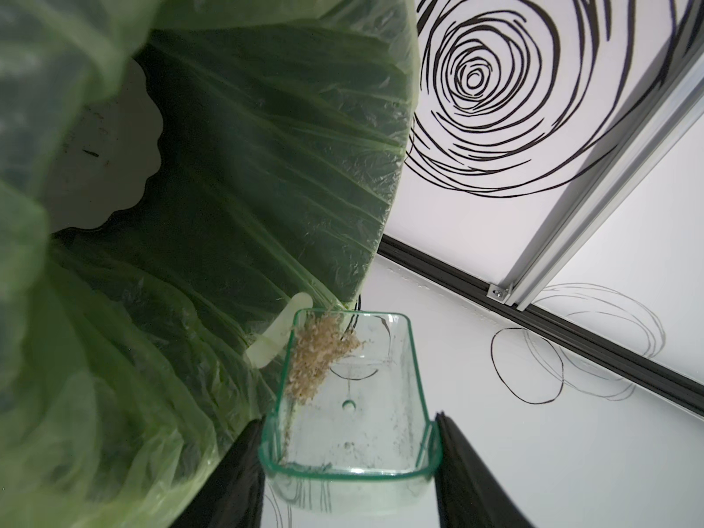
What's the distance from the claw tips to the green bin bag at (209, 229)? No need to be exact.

8 in.

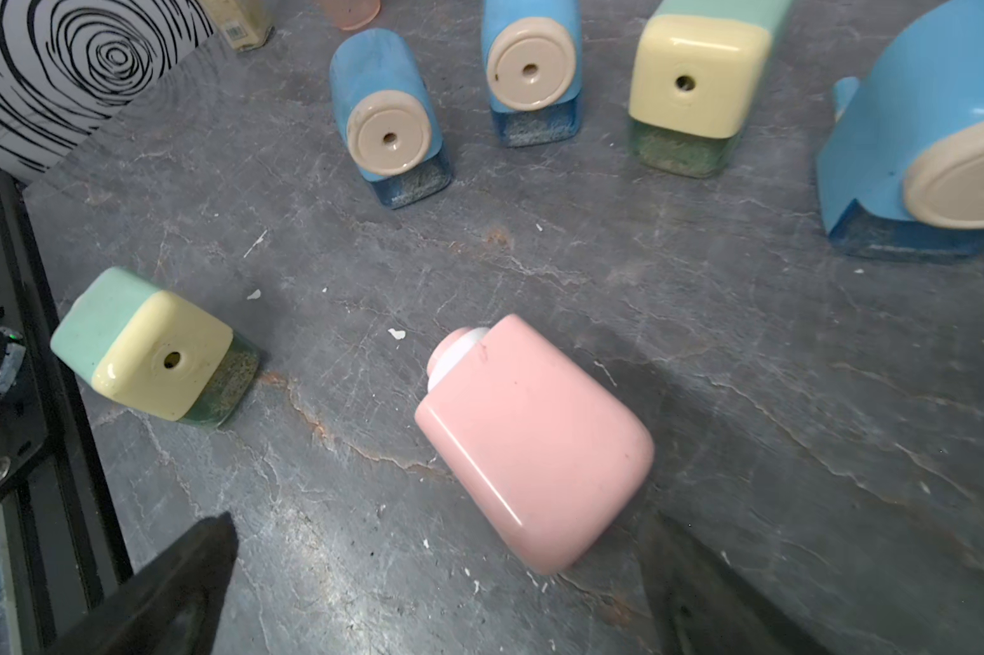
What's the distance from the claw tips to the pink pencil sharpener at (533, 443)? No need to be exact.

2 in.

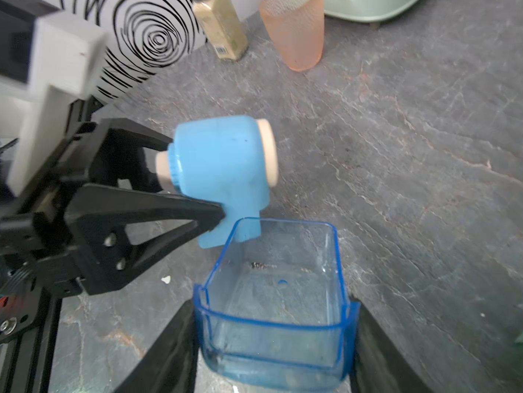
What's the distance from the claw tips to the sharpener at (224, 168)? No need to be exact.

3 in.

